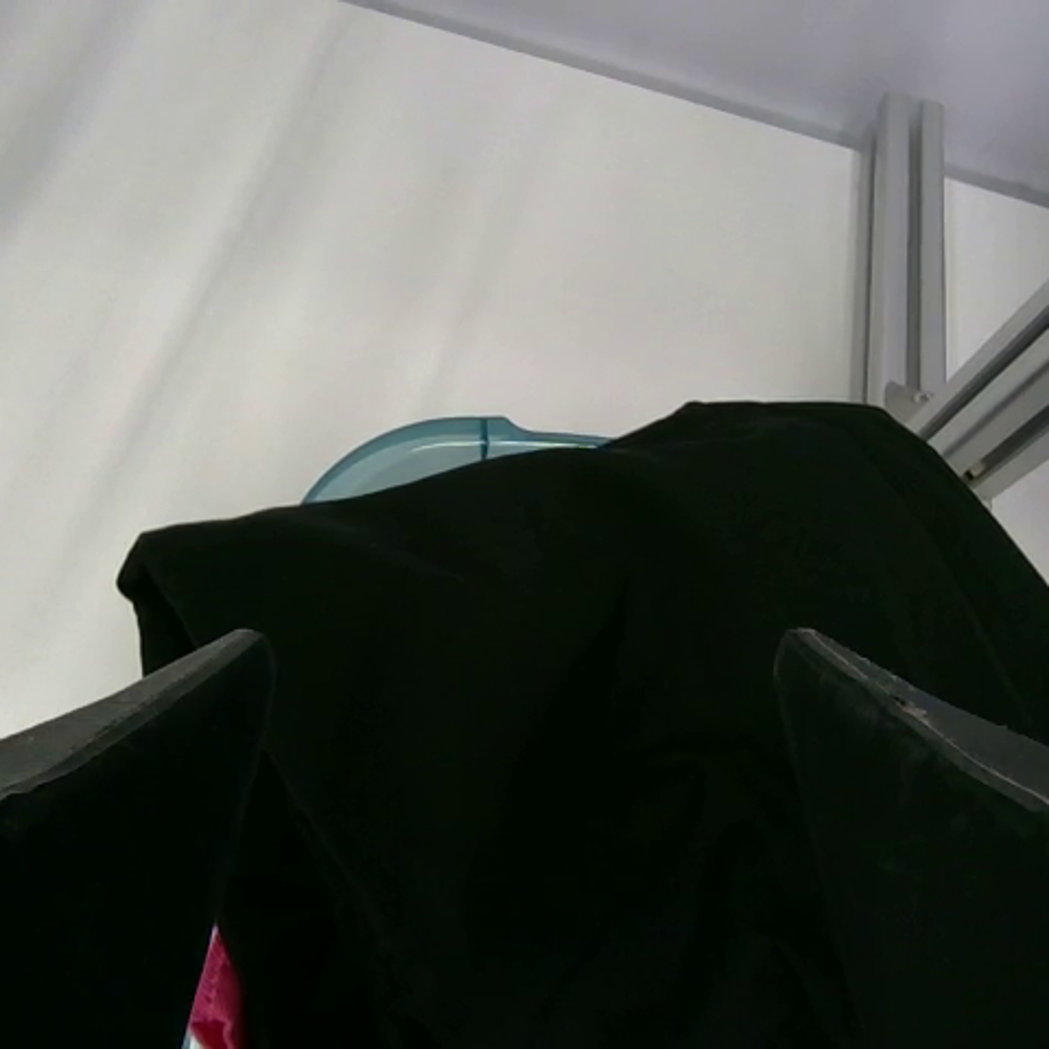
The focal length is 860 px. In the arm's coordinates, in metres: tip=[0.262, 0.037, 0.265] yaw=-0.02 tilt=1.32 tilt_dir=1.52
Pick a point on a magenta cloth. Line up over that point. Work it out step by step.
Magenta cloth: pixel (217, 1017)
Going straight down, the gripper lands at: (490, 736)
Offset right in the image ≈ -0.072 m
Offset up in the image ≈ -0.067 m
Image right, in the arm's axes = (cos(yaw), sin(yaw)) = (cos(-0.02), sin(-0.02)) = (1.000, -0.020)
Image up, in the arm's axes = (-sin(yaw), cos(yaw)) = (0.020, 1.000)
Move = offset right × image right + offset up × image up = -0.072 × (1.000, -0.020) + (-0.067) × (0.020, 1.000) = (-0.073, -0.066) m
Target = tip + move = (0.262, 0.037) + (-0.073, -0.066) = (0.189, -0.029) m
Distance to move = √((-0.073)² + (-0.066)²) = 0.098 m
Lined up to begin with (within 0.02 m)? 0.098 ≥ 0.02, so no
